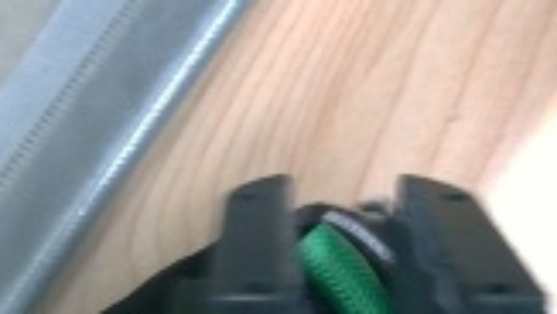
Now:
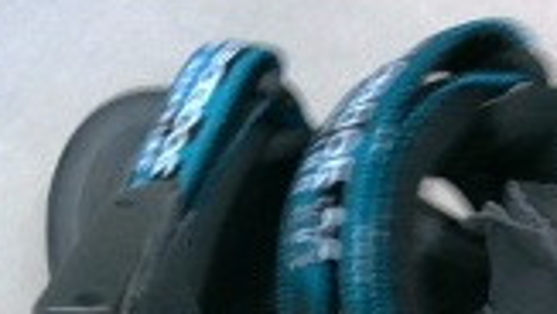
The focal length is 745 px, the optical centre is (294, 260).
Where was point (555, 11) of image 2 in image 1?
out of view
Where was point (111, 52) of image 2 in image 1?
out of view
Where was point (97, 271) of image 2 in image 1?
on the gripper
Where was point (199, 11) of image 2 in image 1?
out of view
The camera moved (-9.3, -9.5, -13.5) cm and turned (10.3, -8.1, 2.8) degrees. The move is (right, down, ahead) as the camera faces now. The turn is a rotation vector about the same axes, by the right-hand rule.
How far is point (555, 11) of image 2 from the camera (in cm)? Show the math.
Same point in image 1: out of view, so can't triangulate
Depth ≈ 40.6 cm
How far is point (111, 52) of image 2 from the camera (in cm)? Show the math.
Same point in image 1: out of view, so can't triangulate
Depth ≈ 41.8 cm
